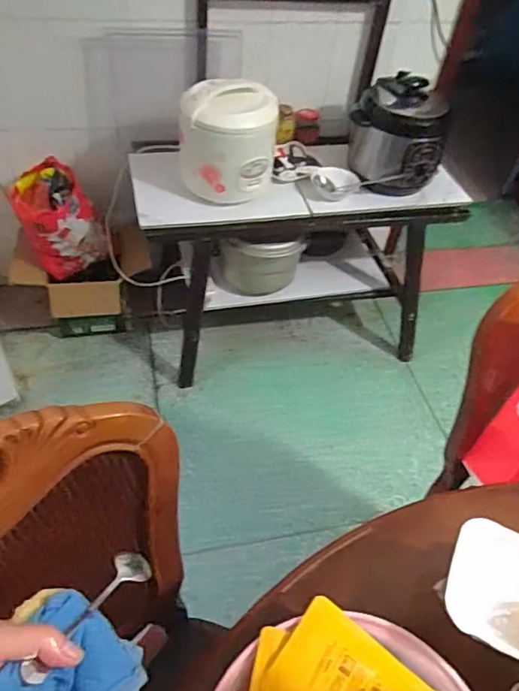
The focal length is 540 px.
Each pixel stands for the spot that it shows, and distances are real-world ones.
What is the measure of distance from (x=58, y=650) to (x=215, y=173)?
123.4cm

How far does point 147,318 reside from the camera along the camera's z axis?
1965 millimetres

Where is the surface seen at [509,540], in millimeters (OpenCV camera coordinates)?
(288, 225, 623)

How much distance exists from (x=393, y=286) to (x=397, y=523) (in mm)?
1230

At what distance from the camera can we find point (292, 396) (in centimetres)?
180.0

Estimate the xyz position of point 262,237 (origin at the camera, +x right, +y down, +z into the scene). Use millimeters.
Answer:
(8, -313, 1568)

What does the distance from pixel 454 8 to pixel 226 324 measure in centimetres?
120.7

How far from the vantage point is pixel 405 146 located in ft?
4.957

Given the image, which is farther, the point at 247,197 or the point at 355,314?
the point at 355,314

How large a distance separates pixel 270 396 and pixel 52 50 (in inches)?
46.14

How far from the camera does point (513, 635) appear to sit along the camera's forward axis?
55.1cm

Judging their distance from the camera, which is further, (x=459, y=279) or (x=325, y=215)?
(x=459, y=279)

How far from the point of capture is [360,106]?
152.7cm

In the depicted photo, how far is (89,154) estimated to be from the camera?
1.624 m

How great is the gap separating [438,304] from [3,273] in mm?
1606

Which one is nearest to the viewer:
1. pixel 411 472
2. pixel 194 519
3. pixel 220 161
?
pixel 220 161

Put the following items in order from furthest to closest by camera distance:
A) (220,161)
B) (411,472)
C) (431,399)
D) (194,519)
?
(431,399), (411,472), (194,519), (220,161)

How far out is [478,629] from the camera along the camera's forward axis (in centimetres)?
55.8

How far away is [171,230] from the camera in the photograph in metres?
1.422

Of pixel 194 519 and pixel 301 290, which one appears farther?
pixel 301 290

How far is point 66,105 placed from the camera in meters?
1.549

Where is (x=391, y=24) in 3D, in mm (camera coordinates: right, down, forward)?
(390, -950, 1596)

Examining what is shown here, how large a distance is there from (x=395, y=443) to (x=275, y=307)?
2.174 ft
